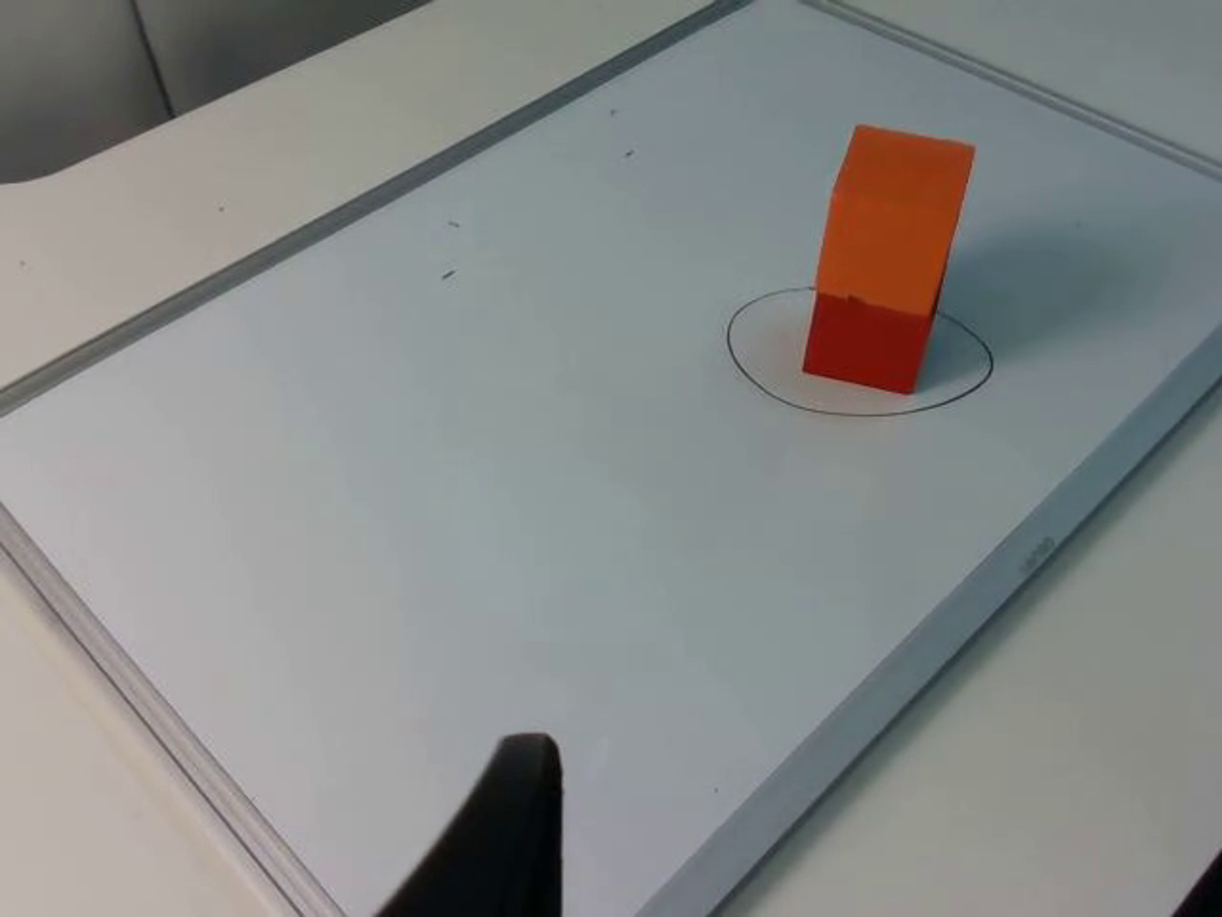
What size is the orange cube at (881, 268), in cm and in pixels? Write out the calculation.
True size ≈ 10.9 cm
Endpoints: (857, 383), (911, 135)
Size in the image = √((911 - 857)² + (383 - 135)²) = 254 px
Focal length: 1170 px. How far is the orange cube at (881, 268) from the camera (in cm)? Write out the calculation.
Distance = focal length × true size / size in the image = 1170 × 10.9 / 254 = 50.2 cm
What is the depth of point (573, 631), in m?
0.454
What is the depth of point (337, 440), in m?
0.525
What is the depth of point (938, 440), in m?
0.513
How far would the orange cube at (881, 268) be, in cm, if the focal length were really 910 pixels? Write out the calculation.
Distance = focal length × true size / size in the image = 910 × 10.9 / 254 = 39.1 cm
